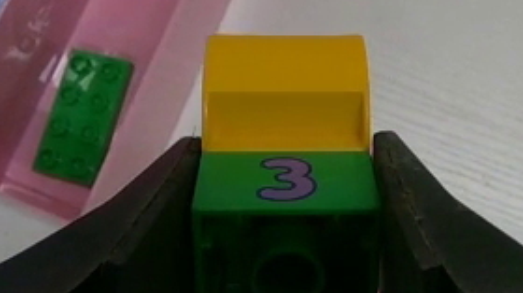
### If this photo were rotated a quarter turn clockwise, would the dark green lego at <96, 79> end up above or below the yellow-orange block at <279, 92>?
above

### Suppose a cable pulls the dark green lego at <96, 79> and the green brick at <286, 223> toward the lens at the same speed. Does the green brick at <286, 223> arrive first?
yes

### To touch the yellow-orange block at <279, 92> and then the dark green lego at <96, 79>, should the gripper travel to the left or right?
left

### If they were exactly equal in size, which would fill less of the frame: the yellow-orange block at <279, 92> or the dark green lego at <96, 79>?
the dark green lego

### If the image is revealed gradually from the bottom up, which of the dark green lego at <96, 79> or the green brick at <286, 223> appears first?
the green brick

